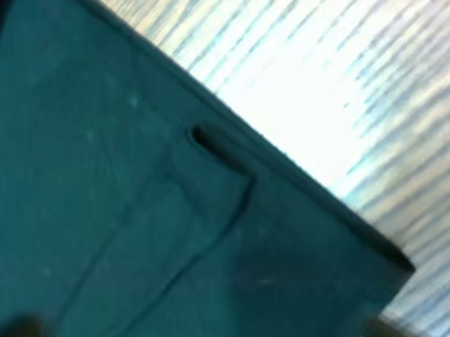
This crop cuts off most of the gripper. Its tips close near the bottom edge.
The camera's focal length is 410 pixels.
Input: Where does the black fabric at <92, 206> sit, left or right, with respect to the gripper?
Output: Left
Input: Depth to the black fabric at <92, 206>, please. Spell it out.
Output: Twenty-four centimetres
